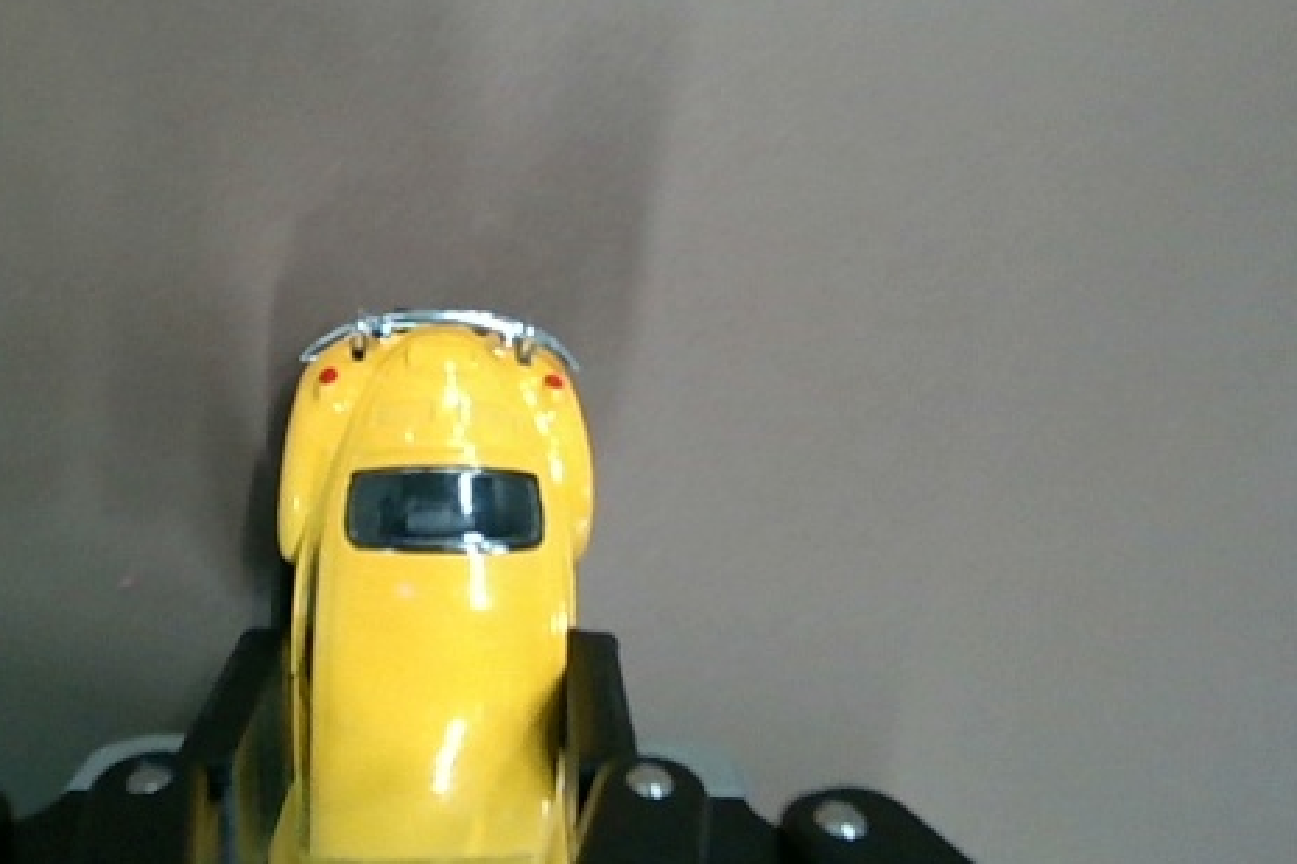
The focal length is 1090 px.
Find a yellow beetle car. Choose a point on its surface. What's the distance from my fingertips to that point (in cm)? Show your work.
Where the fingertips would meet: at (432, 697), depth ≈ 16.4 cm
Yellow beetle car: at (437, 451), depth ≈ 14.8 cm
Forward = object depth - fingertip depth = 14.8 - 16.4 = -1.6 cm
Right of the fingertips ≈ 0.2 cm
Down from the fingertips ≈ -4.0 cm
Straight-line distance = sqrt(forward^2 + right^2 + down^2) = sqrt((-1.6)^2 + 0.2^2 + (-4.0)^2) = 4.3 cm
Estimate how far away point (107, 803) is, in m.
0.113
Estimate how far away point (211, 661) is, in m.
0.181
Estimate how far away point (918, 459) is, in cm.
19.4
